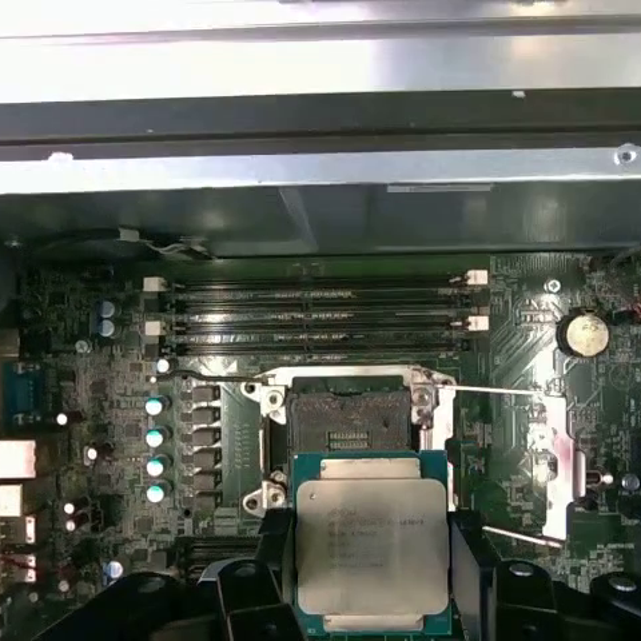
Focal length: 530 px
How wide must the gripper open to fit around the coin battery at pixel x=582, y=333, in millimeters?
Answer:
24
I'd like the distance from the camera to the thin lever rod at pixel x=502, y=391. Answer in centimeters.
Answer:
25.3
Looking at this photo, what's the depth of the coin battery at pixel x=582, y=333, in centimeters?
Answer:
24.8
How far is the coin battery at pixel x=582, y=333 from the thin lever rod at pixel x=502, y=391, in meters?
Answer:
0.046
